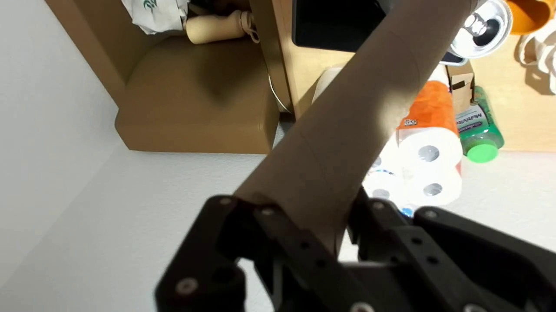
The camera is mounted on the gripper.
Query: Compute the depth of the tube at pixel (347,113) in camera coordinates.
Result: Depth: 146 millimeters.
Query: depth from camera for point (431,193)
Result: 675 millimeters, roughly.
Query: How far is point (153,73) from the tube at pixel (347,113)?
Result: About 1145 millimeters.
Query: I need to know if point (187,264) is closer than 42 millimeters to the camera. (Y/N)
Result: N.
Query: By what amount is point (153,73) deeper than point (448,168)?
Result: About 532 millimeters further away.
